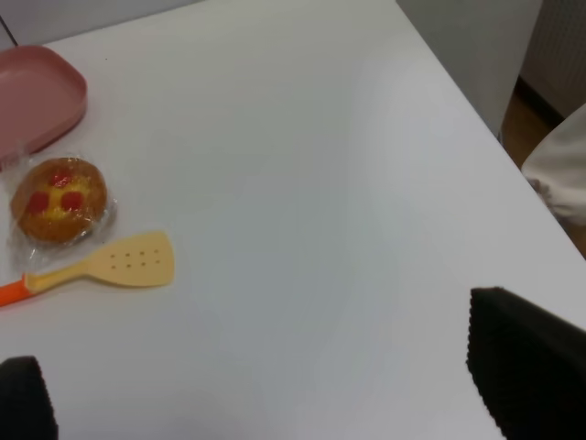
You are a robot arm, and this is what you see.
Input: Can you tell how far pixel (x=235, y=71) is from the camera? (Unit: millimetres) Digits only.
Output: 548
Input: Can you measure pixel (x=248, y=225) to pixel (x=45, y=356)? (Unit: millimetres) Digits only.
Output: 169
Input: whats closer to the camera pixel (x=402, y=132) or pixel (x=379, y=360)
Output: pixel (x=379, y=360)
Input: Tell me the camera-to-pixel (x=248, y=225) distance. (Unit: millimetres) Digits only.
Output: 429
